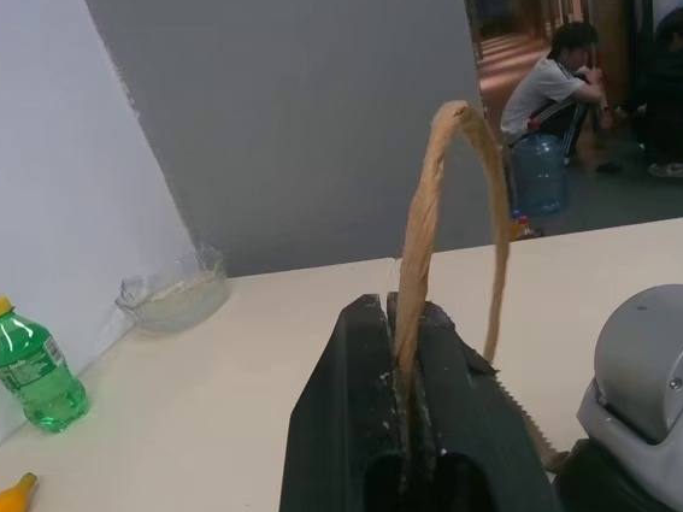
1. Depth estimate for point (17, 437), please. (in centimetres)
That's 54.6 centimetres.
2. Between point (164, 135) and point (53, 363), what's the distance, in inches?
roughly 16.4 inches
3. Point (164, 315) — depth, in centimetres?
Roughly 66.4 centimetres.
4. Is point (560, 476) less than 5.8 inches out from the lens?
No.
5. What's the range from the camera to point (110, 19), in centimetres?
About 73.0 centimetres.
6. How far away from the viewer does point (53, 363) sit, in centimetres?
Looks like 52.0 centimetres.
